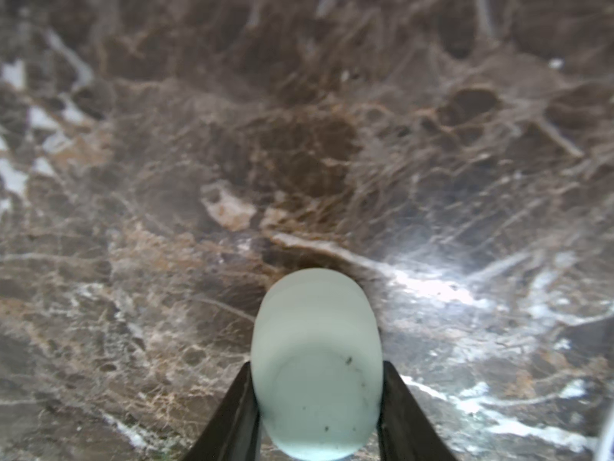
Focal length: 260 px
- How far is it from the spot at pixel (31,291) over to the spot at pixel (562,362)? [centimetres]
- About 20.5 centimeters.
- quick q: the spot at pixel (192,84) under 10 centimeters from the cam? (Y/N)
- Y.
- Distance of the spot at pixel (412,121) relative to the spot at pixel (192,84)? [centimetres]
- About 6.0 centimeters.
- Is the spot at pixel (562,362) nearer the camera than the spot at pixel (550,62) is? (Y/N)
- N.
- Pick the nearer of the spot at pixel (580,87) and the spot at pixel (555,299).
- The spot at pixel (580,87).
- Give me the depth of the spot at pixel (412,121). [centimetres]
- About 6.9 centimeters.
